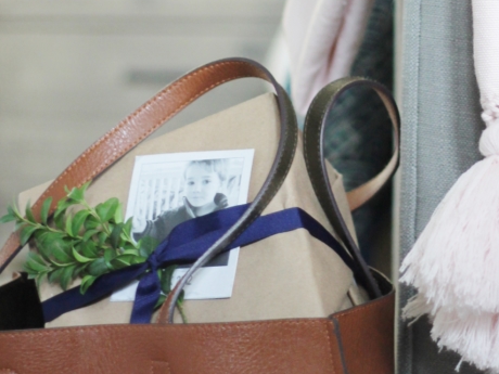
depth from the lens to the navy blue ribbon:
76.5cm.
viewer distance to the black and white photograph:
80.9cm.
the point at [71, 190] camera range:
82.1cm.
